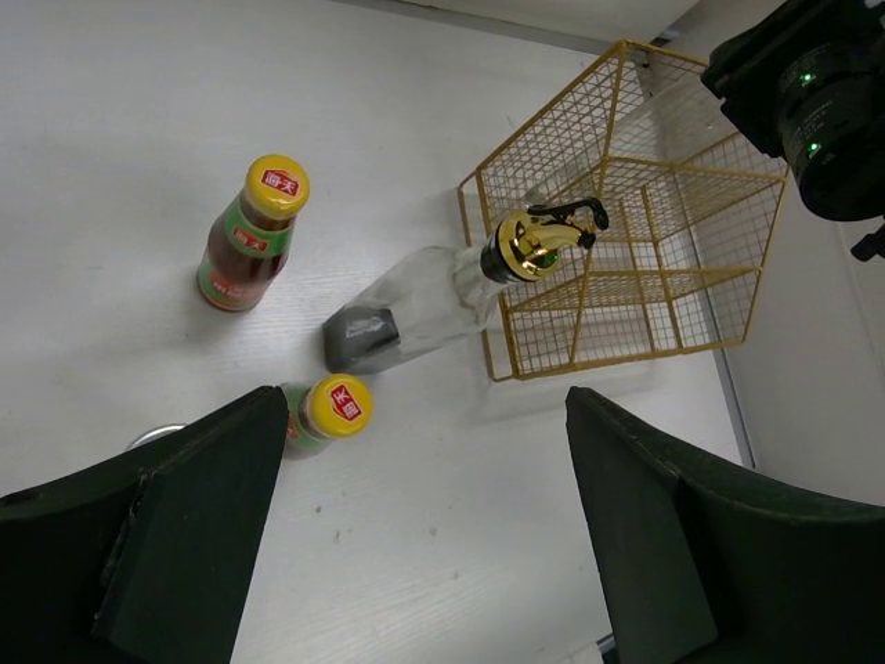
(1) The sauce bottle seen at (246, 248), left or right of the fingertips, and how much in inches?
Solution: 4.5 inches left
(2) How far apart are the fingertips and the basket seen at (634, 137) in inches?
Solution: approximately 14.9 inches
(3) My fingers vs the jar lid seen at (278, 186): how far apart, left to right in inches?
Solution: 3.2 inches left
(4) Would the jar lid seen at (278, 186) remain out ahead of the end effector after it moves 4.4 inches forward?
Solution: yes
